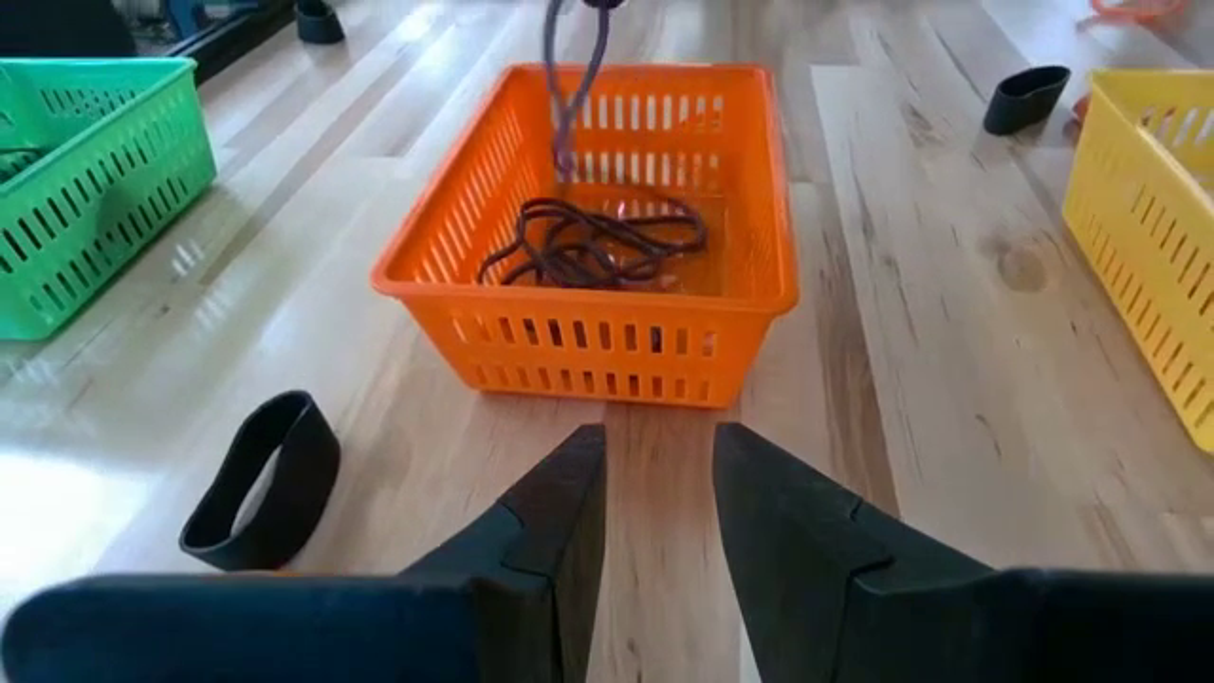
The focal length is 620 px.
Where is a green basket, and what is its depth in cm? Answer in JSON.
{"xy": [107, 162], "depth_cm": 25.0}
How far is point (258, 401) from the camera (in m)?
0.211
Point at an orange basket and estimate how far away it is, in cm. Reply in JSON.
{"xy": [676, 131], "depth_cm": 26.7}
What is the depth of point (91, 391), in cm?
21.8
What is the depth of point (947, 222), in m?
0.264
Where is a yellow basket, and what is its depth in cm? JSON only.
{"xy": [1140, 200], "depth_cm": 20.9}
